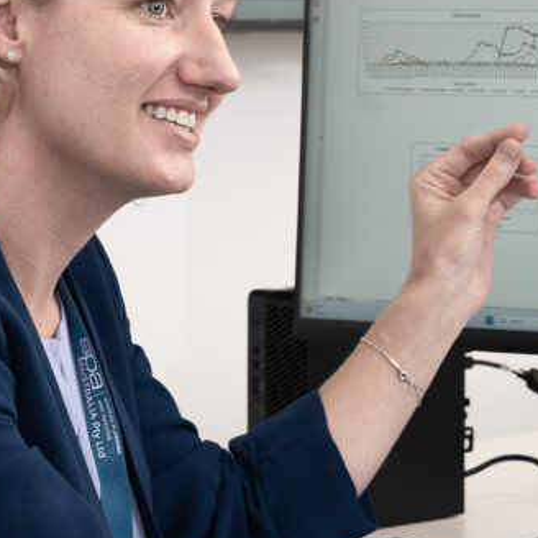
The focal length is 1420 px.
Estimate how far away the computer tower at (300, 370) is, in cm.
148.7
